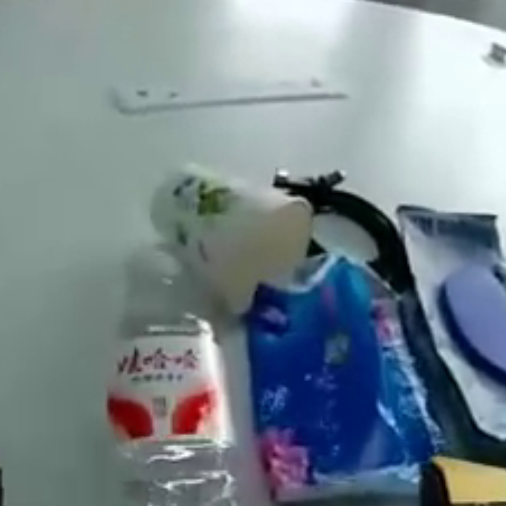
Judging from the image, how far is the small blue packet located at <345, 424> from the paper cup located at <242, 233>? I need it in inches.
roughly 4.3 in
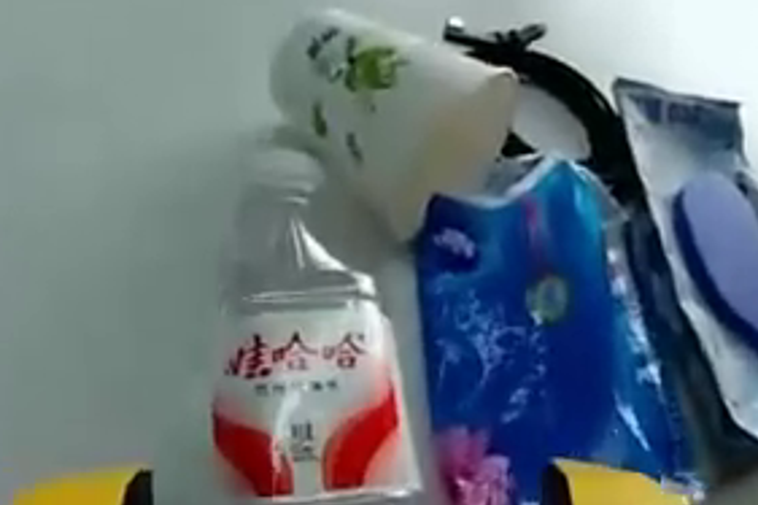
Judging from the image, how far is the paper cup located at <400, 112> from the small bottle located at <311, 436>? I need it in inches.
roughly 4.2 in
